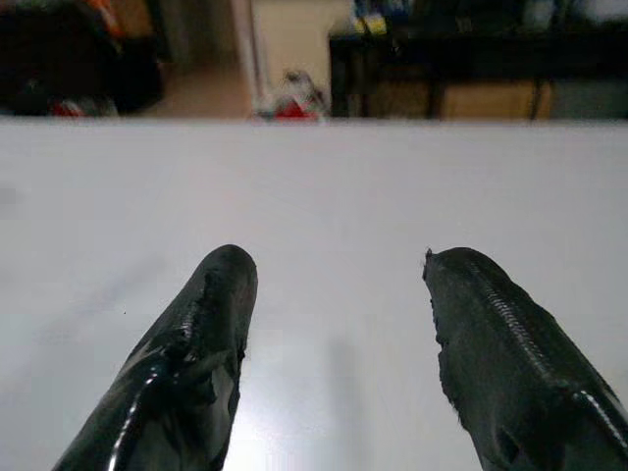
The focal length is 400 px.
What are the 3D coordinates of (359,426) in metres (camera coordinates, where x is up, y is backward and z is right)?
(-0.101, -0.206, 0.024)

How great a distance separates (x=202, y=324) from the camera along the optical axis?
0.223ft

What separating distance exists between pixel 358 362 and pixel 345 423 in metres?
0.039

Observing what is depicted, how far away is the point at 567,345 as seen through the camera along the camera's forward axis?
6.3 centimetres

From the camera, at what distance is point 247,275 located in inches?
3.67

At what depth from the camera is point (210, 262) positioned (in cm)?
8.8

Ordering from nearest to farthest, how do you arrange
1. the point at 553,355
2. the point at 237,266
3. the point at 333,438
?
the point at 553,355, the point at 237,266, the point at 333,438

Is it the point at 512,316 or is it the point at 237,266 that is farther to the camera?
the point at 237,266

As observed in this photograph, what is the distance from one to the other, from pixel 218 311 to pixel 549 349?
55 mm

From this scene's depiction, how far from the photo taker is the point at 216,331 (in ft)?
0.227

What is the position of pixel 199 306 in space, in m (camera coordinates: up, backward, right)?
(-0.013, -0.071, -0.020)

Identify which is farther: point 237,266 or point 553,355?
point 237,266

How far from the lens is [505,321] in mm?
68

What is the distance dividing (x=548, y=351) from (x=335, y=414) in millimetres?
172

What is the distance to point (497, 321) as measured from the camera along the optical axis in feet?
0.226

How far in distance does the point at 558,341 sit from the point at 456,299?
0.072 feet

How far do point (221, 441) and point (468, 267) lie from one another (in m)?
0.059

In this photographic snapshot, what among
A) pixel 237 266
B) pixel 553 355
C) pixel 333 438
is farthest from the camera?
pixel 333 438

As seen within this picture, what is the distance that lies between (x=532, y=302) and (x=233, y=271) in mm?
59

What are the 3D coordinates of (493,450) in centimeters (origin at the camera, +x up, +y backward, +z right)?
(-3.8, -6.9, 3.1)

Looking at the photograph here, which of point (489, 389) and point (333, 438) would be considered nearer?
point (489, 389)

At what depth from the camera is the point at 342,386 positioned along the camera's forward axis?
226 mm

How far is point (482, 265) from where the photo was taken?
83mm
